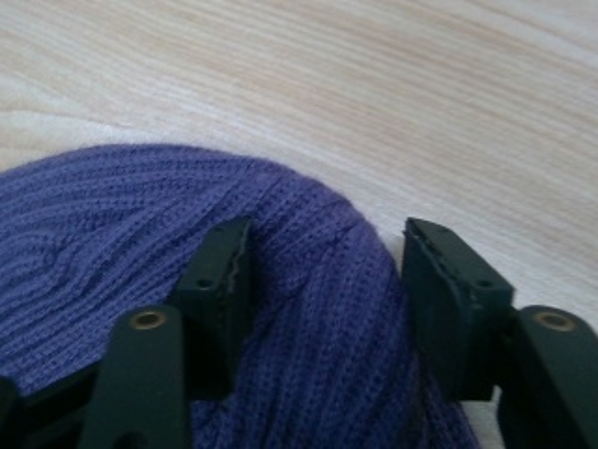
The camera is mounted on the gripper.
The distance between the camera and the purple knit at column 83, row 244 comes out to 10.4 cm.
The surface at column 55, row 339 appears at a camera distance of 9.8 cm.
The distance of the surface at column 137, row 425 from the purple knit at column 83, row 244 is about 6.9 cm.
